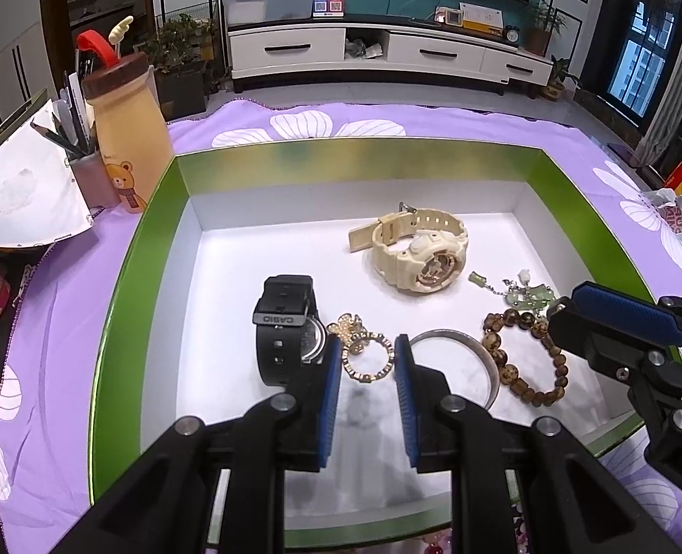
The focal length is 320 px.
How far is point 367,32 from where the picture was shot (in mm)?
1362

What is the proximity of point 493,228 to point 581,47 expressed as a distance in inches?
111.35

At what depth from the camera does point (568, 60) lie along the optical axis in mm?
1563

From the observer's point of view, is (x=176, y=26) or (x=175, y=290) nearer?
(x=175, y=290)

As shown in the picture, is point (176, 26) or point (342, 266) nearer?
point (342, 266)

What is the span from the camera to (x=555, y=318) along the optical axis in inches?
4.14

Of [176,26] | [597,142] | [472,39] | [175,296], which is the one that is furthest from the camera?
[597,142]

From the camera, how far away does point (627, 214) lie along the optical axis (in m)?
0.28

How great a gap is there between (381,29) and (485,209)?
5.466 feet

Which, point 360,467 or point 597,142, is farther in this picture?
point 597,142

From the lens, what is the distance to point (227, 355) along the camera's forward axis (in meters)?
0.18

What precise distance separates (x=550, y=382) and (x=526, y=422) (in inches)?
1.30

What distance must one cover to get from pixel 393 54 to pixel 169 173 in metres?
1.72

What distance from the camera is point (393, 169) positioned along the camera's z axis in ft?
0.68

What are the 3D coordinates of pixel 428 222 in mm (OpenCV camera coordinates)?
(64, -40, 224)

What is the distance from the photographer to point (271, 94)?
1.44 meters

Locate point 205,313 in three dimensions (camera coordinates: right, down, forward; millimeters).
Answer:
(-89, 24, 193)

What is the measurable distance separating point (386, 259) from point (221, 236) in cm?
12.9

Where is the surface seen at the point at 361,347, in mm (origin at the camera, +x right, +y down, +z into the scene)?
(12, 41, 179)

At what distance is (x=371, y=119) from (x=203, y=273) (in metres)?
0.28

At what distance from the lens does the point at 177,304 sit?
0.589 feet

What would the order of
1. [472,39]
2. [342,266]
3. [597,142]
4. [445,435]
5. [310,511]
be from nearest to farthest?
1. [445,435]
2. [310,511]
3. [342,266]
4. [472,39]
5. [597,142]

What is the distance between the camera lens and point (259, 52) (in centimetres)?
128.5
